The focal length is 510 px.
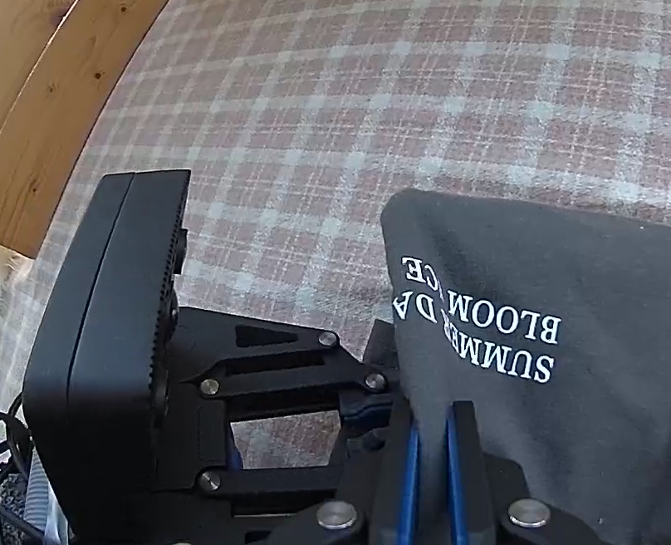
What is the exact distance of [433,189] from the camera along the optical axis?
25.0 centimetres

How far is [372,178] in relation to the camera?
27.2 centimetres

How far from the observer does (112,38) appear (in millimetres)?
479

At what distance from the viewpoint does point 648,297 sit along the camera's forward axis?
15.4 centimetres

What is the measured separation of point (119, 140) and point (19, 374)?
0.793 ft

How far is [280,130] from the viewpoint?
322 millimetres

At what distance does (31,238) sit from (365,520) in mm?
526

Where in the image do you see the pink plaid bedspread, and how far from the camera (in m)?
(513, 59), 0.251 m

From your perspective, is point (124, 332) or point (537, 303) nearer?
point (124, 332)

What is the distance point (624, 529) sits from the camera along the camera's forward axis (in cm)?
14.2

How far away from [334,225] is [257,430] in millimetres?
115

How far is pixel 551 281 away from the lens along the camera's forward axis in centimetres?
16.6

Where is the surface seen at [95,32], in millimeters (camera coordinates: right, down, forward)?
(-271, -252, 467)

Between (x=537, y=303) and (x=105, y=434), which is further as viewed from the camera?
(x=537, y=303)

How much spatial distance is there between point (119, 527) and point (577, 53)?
11.23 inches

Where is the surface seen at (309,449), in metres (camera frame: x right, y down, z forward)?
(-0.014, 0.083, 0.234)

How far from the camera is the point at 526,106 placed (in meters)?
0.239

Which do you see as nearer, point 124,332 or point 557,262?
point 124,332
